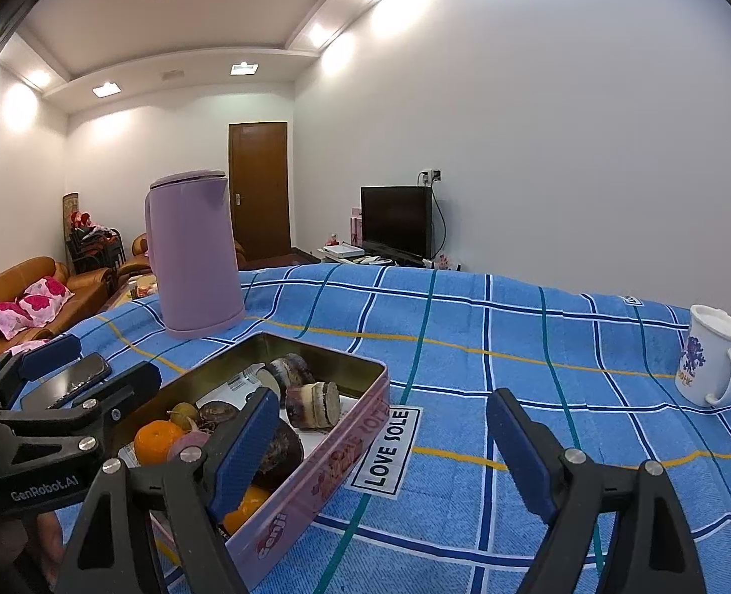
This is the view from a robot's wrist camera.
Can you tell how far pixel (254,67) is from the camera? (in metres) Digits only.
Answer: 2.982
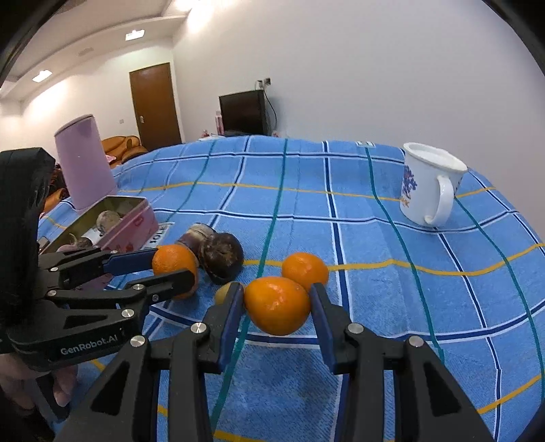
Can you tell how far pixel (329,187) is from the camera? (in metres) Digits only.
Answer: 0.323
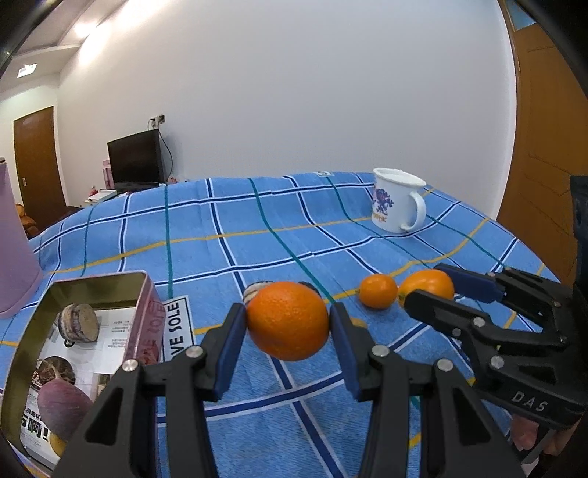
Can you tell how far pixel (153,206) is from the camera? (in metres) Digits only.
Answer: 0.318
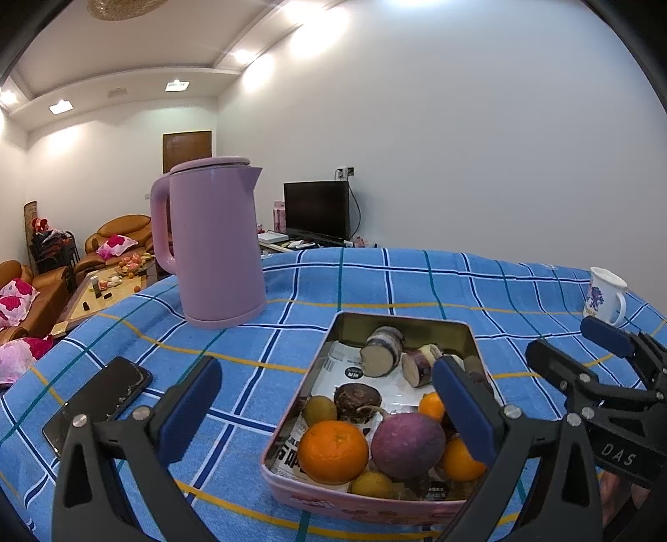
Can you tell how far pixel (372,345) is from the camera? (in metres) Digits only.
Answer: 0.235
